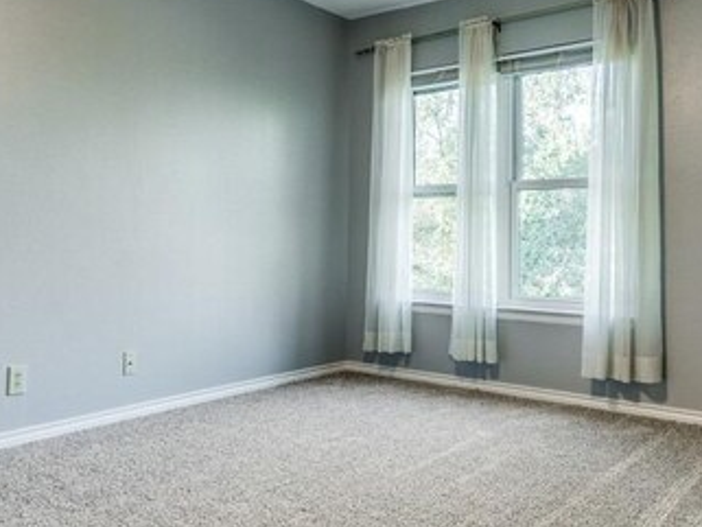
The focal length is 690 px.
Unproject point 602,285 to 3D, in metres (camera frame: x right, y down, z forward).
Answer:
(1.33, 0.11, 3.57)

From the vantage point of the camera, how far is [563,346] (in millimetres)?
3857

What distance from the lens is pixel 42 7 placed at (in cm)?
323

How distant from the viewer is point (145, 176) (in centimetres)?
367

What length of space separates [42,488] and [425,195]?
2769mm

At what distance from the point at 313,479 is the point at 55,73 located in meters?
2.18

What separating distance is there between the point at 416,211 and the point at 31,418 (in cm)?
250

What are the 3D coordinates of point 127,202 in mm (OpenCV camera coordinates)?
(-1120, -314, 3596)

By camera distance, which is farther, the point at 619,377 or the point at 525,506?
the point at 619,377

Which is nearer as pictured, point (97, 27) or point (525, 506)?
point (525, 506)

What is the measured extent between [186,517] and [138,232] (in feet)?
5.80

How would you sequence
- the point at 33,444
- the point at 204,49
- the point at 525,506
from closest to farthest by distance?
the point at 525,506
the point at 33,444
the point at 204,49

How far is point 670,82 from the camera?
11.2 feet

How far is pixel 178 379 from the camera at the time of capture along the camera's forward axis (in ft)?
12.6

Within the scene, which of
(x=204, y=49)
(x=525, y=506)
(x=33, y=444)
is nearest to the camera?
(x=525, y=506)

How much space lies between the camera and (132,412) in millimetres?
3618

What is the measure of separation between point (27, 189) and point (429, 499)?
2214mm

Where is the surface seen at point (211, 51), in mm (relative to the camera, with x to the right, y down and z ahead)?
(-780, -1202, 3955)

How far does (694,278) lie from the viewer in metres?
3.36

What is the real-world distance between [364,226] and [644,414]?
216 cm

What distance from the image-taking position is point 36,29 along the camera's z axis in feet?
10.5

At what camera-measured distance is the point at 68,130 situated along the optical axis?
334cm

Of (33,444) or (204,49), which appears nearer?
(33,444)
